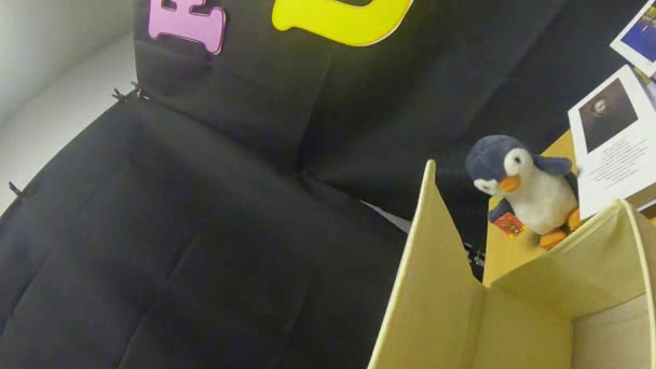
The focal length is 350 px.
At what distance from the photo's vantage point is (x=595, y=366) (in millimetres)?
255

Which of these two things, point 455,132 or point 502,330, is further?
point 455,132

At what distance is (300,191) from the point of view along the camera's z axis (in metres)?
1.094

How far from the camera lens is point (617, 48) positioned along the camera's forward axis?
1.290ft

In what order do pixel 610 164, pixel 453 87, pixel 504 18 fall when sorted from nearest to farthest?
pixel 610 164
pixel 504 18
pixel 453 87

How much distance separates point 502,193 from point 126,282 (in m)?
0.851

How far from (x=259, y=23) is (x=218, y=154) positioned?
0.480 m

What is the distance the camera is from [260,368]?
726 mm

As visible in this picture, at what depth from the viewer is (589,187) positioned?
0.403 meters

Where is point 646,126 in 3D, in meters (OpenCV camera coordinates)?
(0.411, -0.113, 0.321)

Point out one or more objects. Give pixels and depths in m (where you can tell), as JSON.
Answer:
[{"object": "cream storage box", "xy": [653, 343]}, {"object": "penguin plush", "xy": [534, 187], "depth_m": 0.476}]

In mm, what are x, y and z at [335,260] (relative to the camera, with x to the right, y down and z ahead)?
(19, 246, 982)

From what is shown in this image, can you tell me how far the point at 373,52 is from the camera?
791mm

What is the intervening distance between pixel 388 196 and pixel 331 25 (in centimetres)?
63.0

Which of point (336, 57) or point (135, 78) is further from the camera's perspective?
point (135, 78)

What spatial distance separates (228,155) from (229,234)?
12.24 inches

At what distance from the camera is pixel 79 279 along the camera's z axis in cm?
70.6

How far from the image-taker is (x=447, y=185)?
0.994m
